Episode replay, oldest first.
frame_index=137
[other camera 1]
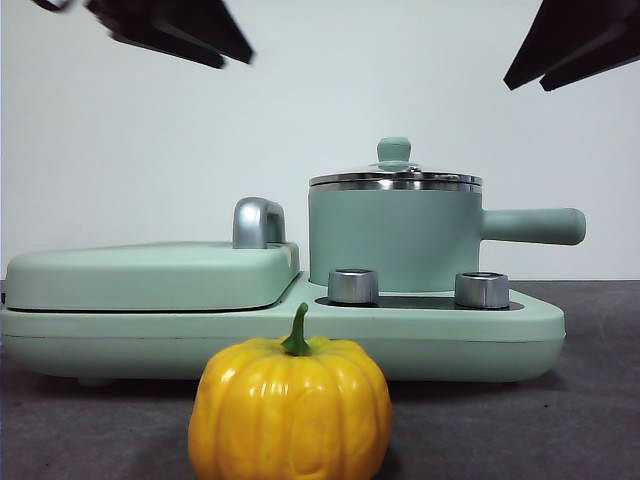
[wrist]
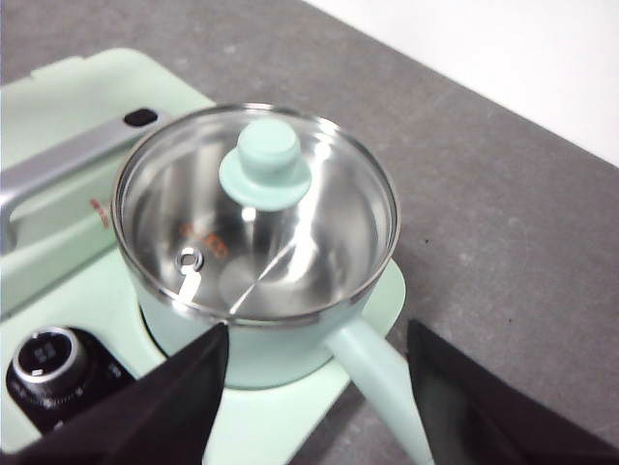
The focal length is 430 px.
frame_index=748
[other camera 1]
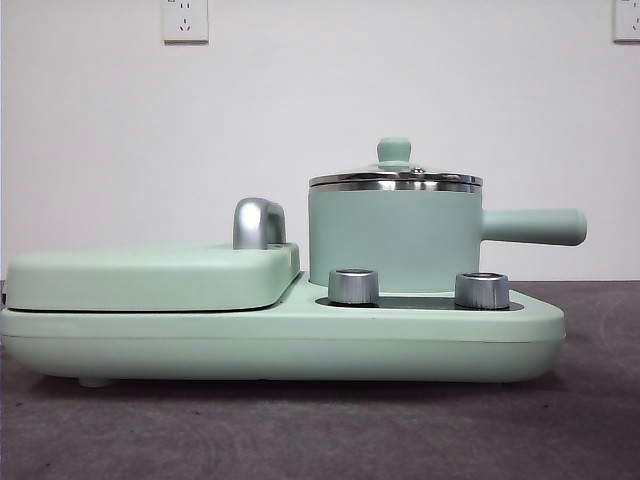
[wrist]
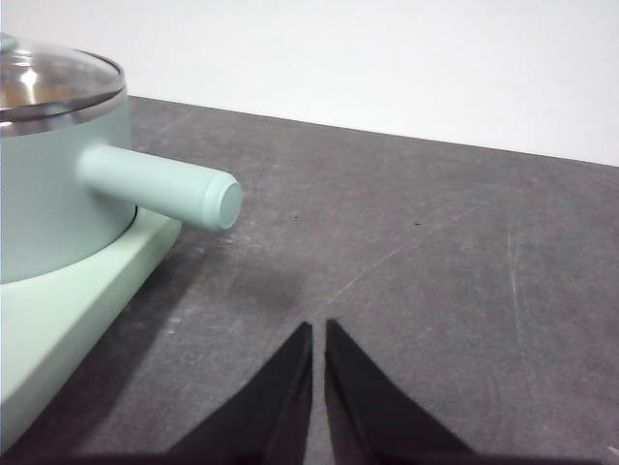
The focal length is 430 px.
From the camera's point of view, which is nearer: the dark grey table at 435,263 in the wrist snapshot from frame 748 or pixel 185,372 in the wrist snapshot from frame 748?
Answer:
Pixel 185,372 in the wrist snapshot from frame 748.
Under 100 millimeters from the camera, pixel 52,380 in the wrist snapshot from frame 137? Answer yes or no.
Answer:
No.
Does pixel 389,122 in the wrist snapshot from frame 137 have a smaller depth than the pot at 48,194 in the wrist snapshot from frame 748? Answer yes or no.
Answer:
No.
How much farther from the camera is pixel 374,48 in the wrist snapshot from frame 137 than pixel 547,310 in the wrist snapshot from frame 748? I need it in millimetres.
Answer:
307 millimeters.
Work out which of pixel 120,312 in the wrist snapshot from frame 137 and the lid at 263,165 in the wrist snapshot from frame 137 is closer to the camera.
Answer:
The lid at 263,165 in the wrist snapshot from frame 137.
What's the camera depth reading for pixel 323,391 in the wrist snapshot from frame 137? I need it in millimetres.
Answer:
273 millimeters.
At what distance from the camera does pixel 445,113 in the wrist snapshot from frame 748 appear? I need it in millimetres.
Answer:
691 millimeters.
